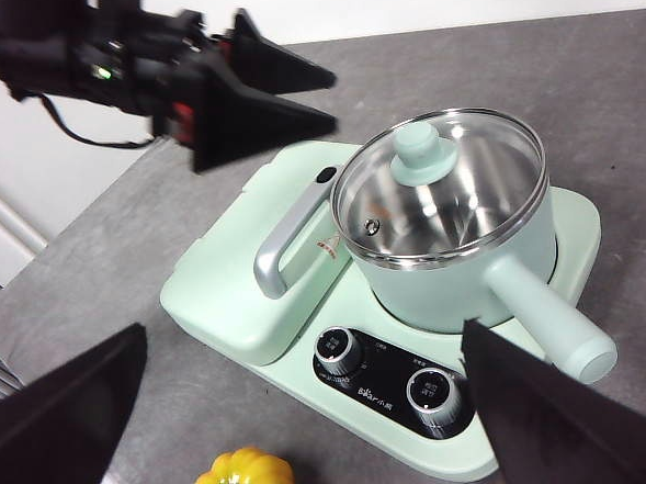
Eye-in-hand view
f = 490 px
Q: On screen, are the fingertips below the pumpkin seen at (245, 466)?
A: no
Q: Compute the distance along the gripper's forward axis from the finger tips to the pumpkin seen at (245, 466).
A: 17.9 centimeters
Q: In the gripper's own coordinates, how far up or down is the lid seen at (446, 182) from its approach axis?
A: 2.9 centimeters down
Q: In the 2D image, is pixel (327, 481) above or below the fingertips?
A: below
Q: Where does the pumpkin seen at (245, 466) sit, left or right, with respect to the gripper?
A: left
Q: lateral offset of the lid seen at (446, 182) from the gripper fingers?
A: 9.9 centimeters to the right
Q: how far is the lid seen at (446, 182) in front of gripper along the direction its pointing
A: 22.5 centimeters
